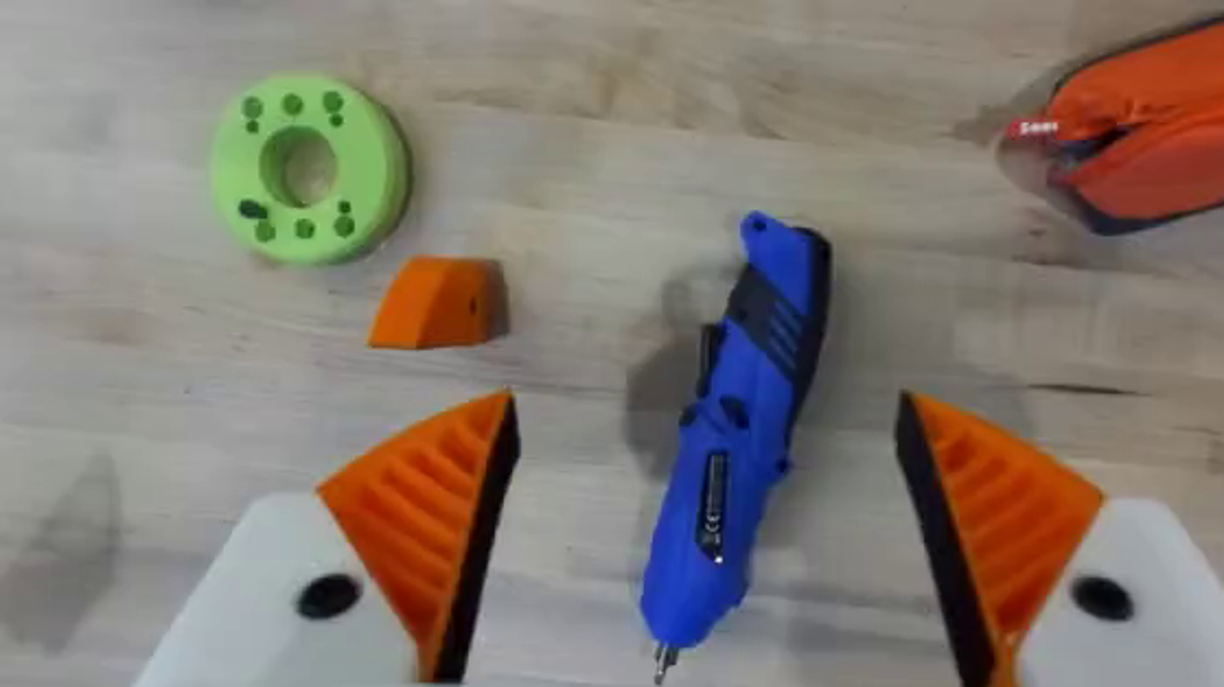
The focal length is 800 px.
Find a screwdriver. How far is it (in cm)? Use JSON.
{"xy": [730, 449], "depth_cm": 35.6}
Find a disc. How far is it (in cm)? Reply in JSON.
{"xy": [309, 169], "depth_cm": 38.9}
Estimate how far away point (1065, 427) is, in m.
0.393
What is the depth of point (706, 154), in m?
0.386
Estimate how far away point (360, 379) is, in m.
0.399
